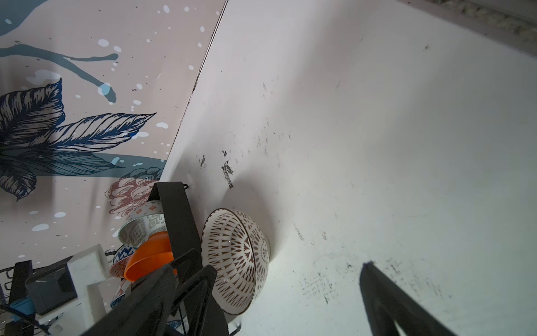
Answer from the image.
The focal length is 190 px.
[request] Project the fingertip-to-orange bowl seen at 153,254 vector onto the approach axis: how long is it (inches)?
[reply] Roughly 6.4 inches ahead of the tips.
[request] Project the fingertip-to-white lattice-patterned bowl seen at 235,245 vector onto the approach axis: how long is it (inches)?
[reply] Roughly 5.5 inches ahead of the tips.
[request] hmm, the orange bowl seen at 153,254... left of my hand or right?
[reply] Left for the orange bowl seen at 153,254.
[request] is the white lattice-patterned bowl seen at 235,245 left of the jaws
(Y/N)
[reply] Y
